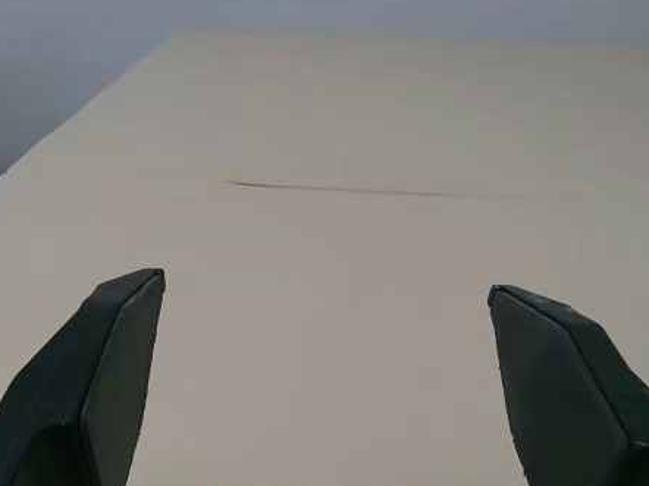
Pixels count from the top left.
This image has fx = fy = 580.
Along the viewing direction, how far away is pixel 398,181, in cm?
~43.4 cm.
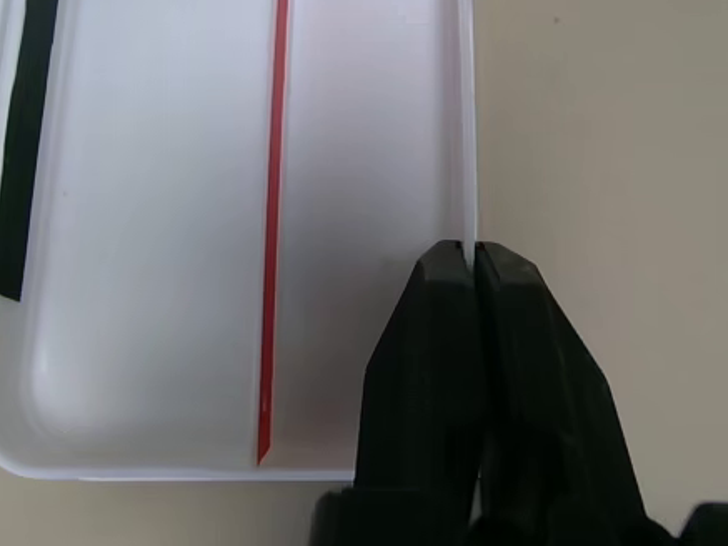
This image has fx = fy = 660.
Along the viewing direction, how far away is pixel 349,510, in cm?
~6.3 cm.
